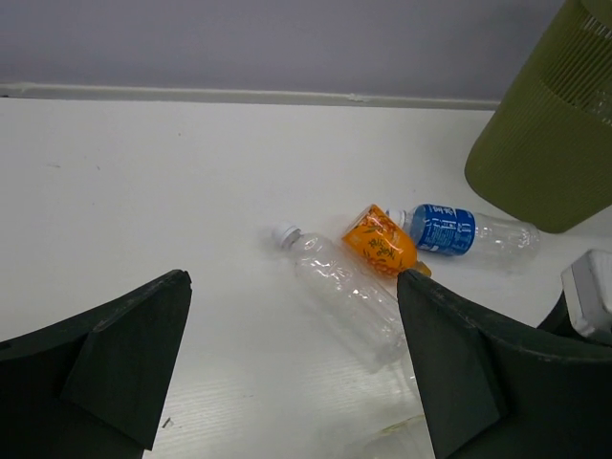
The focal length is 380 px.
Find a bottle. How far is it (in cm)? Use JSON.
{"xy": [361, 308], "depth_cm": 42.2}
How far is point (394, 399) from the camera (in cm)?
41.9
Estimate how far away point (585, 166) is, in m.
0.481
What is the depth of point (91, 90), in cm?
60.4
